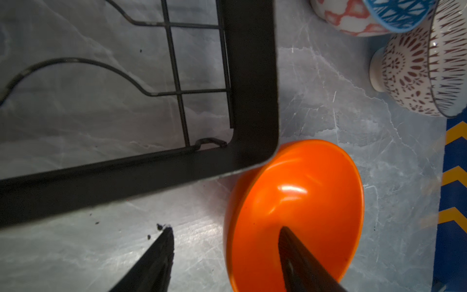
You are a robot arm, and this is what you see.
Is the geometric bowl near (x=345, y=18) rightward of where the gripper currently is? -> Yep
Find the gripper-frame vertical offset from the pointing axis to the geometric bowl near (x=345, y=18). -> 11.1 cm up
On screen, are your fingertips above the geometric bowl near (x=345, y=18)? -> Nope
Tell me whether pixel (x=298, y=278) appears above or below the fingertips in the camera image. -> Below
